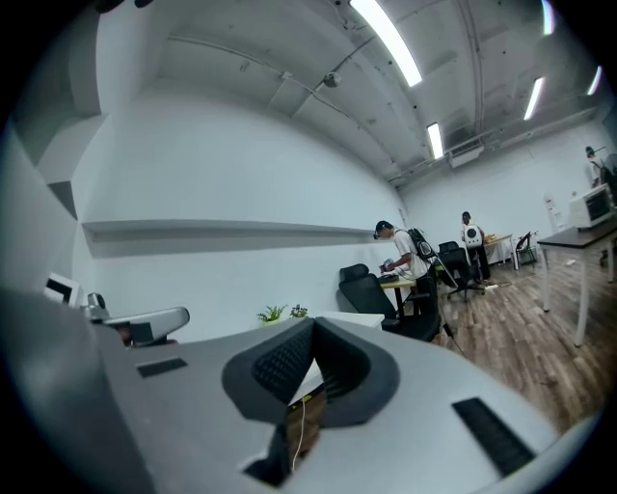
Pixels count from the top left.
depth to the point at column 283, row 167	4.0 feet.
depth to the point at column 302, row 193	4.2 feet.
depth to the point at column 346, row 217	5.3 feet.
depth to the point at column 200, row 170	2.5 feet.
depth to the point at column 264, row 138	3.9 feet.
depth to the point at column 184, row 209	2.1 feet.
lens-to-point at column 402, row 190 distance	12.7 feet.
